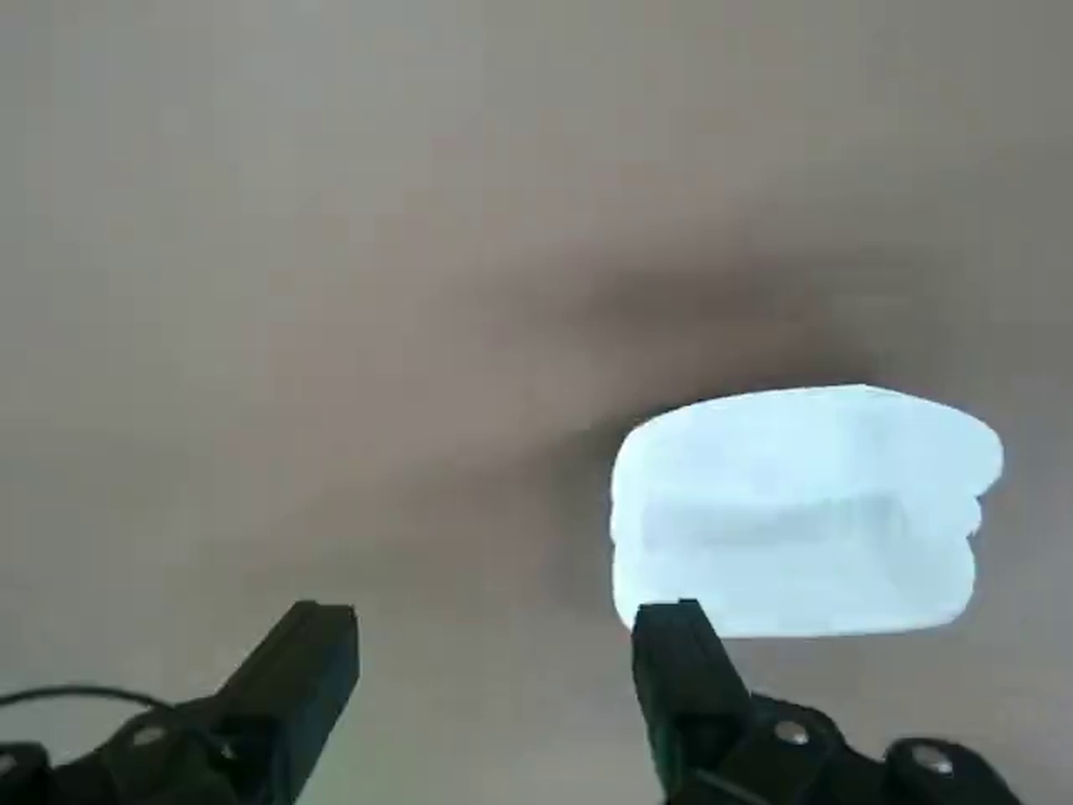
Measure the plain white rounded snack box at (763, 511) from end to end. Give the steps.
Real size ≈ 14.9 cm
Endpoints: (612, 511), (979, 511)
Apparent size = 979 - 612 = 367 px
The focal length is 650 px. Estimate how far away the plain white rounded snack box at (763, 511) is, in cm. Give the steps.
Depth = focal length * real size / apparent size = 650 * 14.9 / 367 = 26.4 cm
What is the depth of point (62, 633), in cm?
35.1
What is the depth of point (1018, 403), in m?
0.27
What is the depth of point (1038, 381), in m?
0.27
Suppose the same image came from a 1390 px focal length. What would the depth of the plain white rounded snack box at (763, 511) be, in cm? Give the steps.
Depth = focal length * real size / apparent size = 1390 * 14.9 / 367 = 56.4 cm
